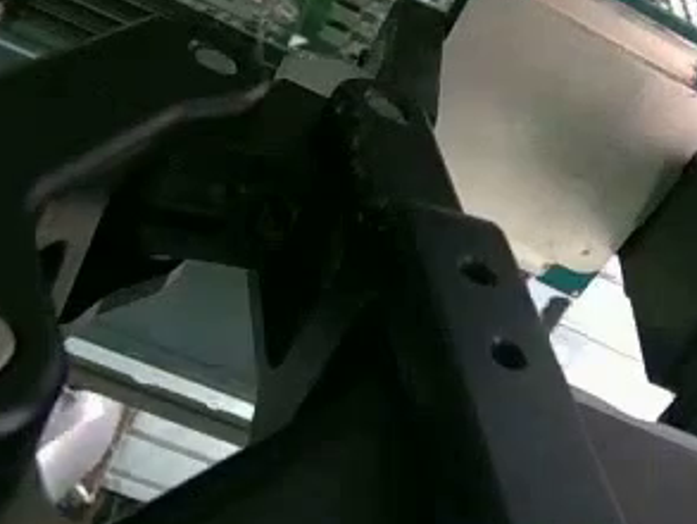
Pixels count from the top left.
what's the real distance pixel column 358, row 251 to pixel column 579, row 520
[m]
0.037 m
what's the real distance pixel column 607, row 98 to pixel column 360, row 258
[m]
0.060 m
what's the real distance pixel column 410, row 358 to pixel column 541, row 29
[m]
0.068 m
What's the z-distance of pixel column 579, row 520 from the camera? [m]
0.065 m
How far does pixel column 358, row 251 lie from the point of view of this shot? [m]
0.093 m
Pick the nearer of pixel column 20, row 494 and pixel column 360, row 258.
pixel column 20, row 494
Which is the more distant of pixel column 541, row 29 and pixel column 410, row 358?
pixel column 541, row 29
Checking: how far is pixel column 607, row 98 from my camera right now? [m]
0.134 m
